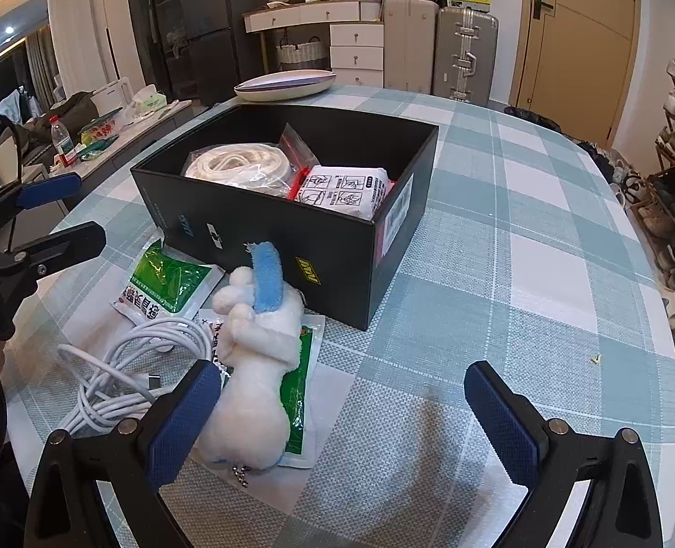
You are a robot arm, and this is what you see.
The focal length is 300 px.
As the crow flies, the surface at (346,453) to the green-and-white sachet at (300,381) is 4.0 centimetres.
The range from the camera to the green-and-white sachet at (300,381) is 13.3 centimetres.
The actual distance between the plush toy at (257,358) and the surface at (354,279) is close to 5.4 centimetres.
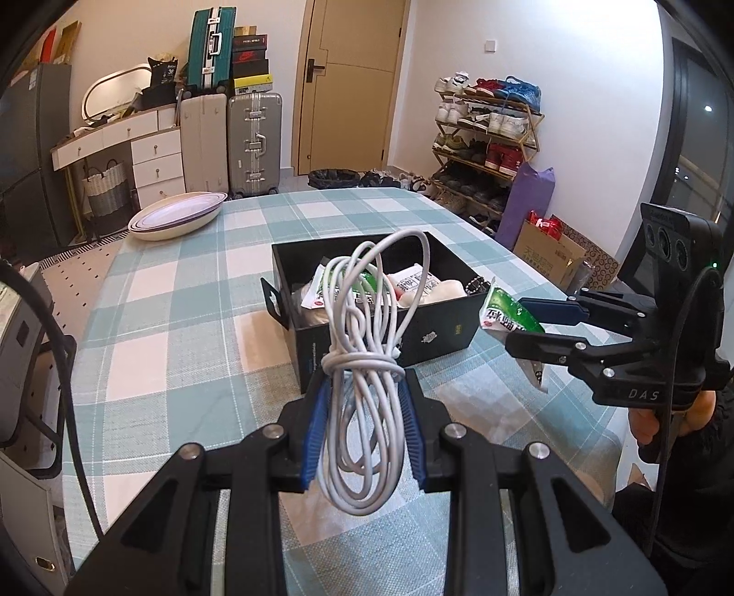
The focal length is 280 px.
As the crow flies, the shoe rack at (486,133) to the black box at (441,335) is 152.2 centimetres.
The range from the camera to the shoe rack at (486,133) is 124.5 centimetres.
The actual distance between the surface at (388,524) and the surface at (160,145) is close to 197.2 centimetres.
